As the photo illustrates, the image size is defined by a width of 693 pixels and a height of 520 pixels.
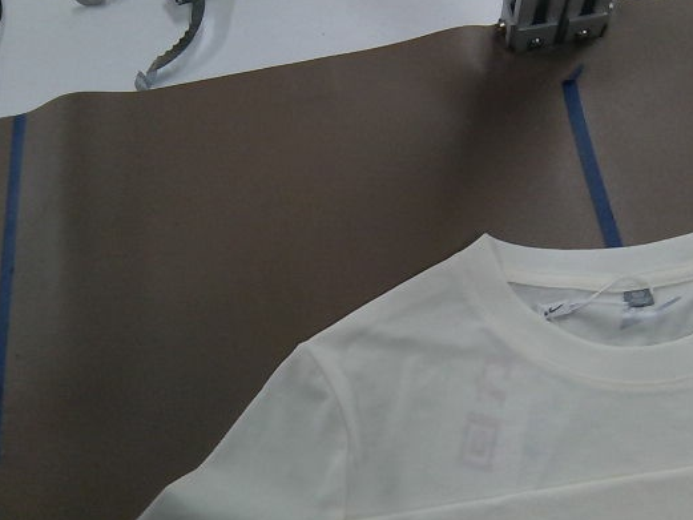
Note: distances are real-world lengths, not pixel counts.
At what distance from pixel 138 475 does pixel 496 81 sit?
34.6 centimetres

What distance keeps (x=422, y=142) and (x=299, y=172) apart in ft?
0.282

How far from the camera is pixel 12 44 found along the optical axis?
0.649 metres

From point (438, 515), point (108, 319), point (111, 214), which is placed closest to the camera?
point (438, 515)

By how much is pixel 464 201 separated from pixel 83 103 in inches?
11.55

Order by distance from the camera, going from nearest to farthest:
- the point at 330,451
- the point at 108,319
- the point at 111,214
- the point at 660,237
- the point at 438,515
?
the point at 438,515 < the point at 330,451 < the point at 660,237 < the point at 108,319 < the point at 111,214

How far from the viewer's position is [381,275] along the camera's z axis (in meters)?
0.389

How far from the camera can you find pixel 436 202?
403 millimetres

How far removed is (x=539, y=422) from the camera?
34.2cm

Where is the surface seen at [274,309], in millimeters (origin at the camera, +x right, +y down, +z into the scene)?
(-45, 31, 389)

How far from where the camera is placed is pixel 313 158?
0.427 metres

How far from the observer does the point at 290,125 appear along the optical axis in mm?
440

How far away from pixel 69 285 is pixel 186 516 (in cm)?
17.4

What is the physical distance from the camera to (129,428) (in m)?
0.373

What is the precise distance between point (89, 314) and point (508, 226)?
0.910ft

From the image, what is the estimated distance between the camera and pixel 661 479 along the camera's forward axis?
0.321m

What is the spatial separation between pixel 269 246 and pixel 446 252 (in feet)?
0.379

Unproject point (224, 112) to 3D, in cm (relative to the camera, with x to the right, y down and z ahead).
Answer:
(-8.9, -10.7, 45.2)

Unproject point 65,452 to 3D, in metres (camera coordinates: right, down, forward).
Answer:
(-0.170, 0.117, 0.372)

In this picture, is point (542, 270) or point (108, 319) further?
point (108, 319)

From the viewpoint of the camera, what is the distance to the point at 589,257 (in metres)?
0.375

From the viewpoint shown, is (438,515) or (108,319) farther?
(108,319)

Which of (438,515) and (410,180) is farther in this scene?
(410,180)
